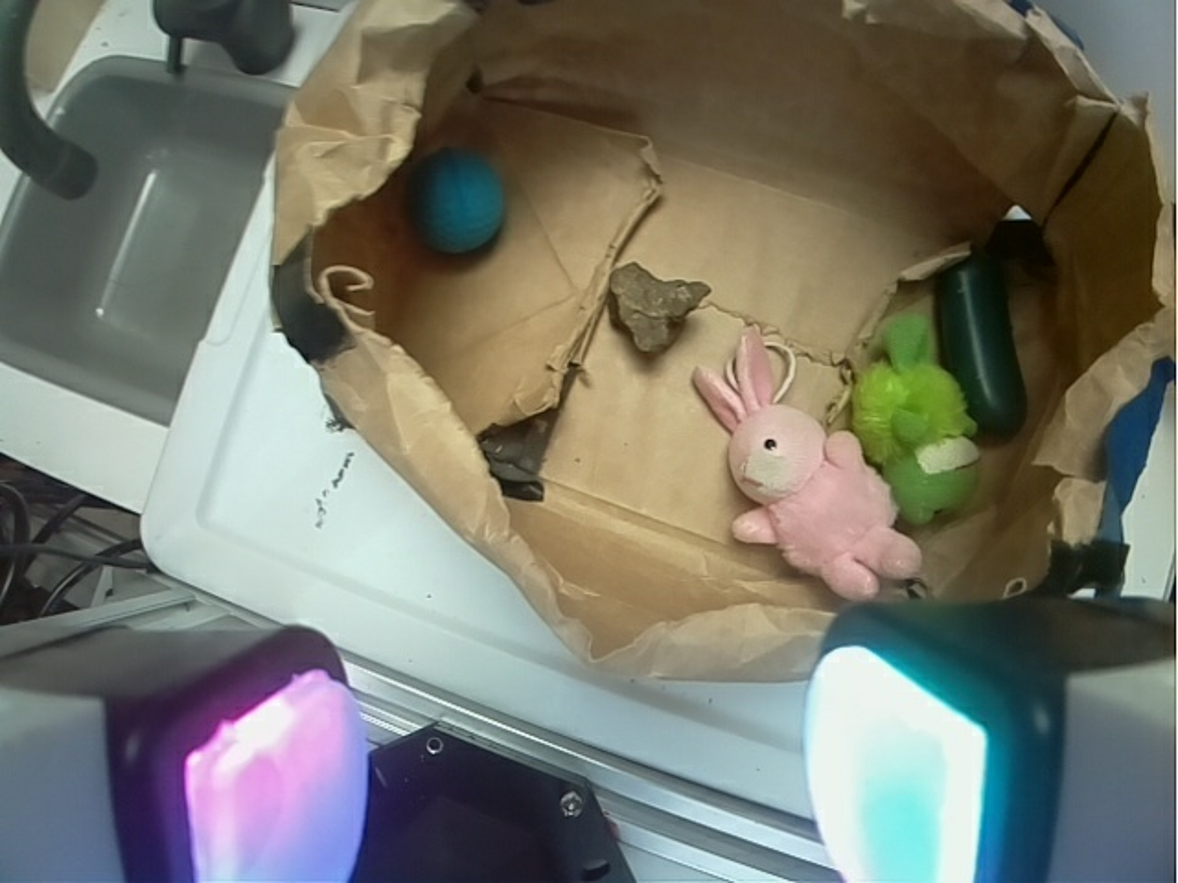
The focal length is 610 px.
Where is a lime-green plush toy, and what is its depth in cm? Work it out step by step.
Pixel: (913, 427)
Edge pixels: (885, 364), (953, 511)
Span in the image = √((953 − 885)² + (511 − 364)²) = 162 px
Real span ≈ 6.0 cm
Depth = focal length × real span / span in the image = 610 × 6.0 / 162 = 22.6 cm
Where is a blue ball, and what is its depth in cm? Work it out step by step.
Pixel: (455, 188)
Edge pixels: (456, 149), (456, 252)
Span in the image = 252 − 149 = 103 px
Real span ≈ 3.9 cm
Depth = focal length × real span / span in the image = 610 × 3.9 / 103 = 23.1 cm
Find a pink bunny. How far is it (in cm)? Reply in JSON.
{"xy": [829, 510], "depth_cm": 20.6}
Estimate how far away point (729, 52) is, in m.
0.227
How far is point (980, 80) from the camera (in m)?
0.172
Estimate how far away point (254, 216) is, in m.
0.278
